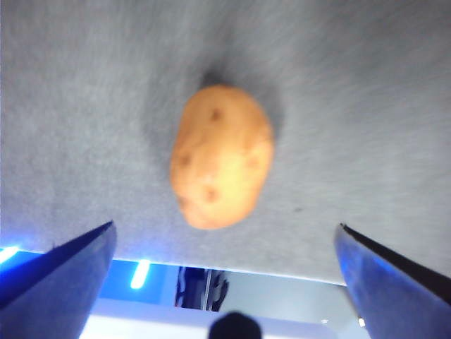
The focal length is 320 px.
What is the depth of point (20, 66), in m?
0.222
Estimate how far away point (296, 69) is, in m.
0.230
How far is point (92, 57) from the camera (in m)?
0.222
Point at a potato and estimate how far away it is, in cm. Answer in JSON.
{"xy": [221, 159], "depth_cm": 19.1}
